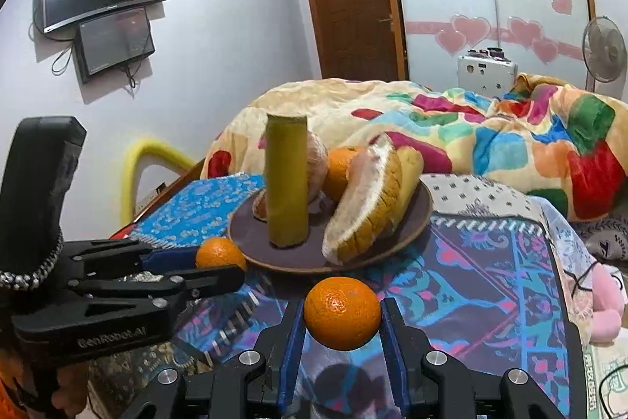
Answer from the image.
> To pick up the small orange at <341, 309>, how wide is it across, in millimeters? Say it as you would aloud.
thirty-one millimetres
> Based on this photo, what's the distance between the plate at <250, 232> and the small orange at <341, 309>, in millimeters? Say it as you would aloud.
one hundred eighty millimetres
> Tell me: the small orange at <341, 309> or the plate at <250, 232>, which is nearer the camera?
the small orange
